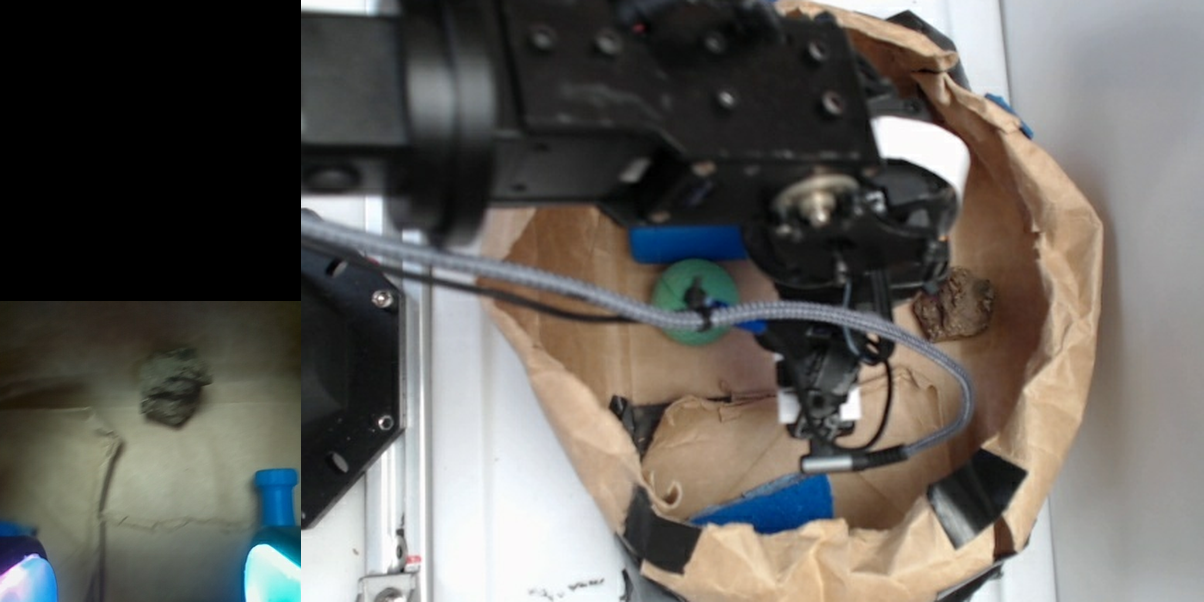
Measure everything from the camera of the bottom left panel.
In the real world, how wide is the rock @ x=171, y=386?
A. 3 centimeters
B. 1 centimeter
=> A.
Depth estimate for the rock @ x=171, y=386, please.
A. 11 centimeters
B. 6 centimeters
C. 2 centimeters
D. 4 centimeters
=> A.
